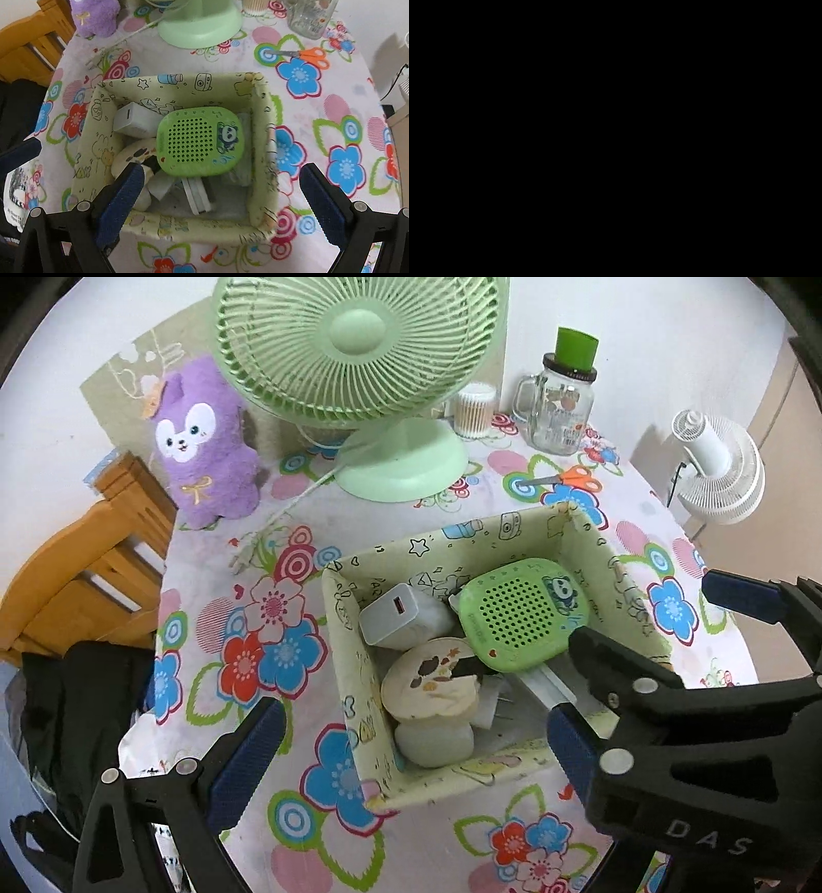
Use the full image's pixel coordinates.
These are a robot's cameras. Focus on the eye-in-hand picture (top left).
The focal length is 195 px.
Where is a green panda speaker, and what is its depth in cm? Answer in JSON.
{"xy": [199, 145], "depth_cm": 19.0}
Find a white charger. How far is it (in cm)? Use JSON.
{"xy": [133, 118], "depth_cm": 19.8}
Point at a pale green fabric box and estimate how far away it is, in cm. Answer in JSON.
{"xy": [103, 147], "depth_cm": 19.4}
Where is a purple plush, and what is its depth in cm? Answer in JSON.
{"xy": [91, 1], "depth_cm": 28.9}
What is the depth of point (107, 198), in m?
0.071
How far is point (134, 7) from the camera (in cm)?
41.2
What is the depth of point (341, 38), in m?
0.359
